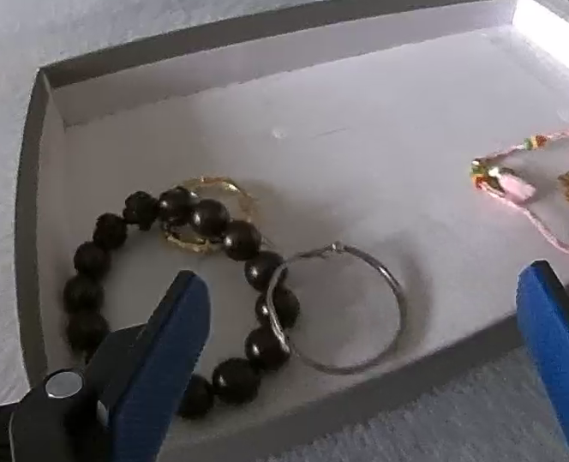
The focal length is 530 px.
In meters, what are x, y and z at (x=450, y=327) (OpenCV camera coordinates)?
(0.055, 0.034, 0.172)

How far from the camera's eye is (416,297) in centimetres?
18.0

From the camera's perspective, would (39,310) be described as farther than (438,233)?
No

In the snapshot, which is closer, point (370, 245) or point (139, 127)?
point (370, 245)

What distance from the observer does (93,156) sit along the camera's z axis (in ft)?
0.776

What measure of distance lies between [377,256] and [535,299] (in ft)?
0.319

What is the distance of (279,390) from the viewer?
0.526 feet

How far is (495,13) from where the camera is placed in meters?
0.290

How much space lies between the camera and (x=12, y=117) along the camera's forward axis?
0.266 m

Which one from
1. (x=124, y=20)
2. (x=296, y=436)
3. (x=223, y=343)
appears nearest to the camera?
(x=296, y=436)

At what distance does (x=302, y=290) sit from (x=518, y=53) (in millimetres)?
204

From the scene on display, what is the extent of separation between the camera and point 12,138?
0.833ft

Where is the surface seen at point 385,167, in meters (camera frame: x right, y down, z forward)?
(0.043, -0.027, 0.224)

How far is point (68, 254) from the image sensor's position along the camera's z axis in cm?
19.6

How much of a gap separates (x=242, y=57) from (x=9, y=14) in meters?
0.239

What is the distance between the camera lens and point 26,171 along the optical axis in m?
0.185

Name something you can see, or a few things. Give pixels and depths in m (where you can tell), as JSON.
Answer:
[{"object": "black bead bracelet", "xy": [229, 232]}, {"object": "silver hoop", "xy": [366, 314]}, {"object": "shallow grey tray", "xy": [280, 31], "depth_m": 0.256}]

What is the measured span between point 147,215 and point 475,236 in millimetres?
125
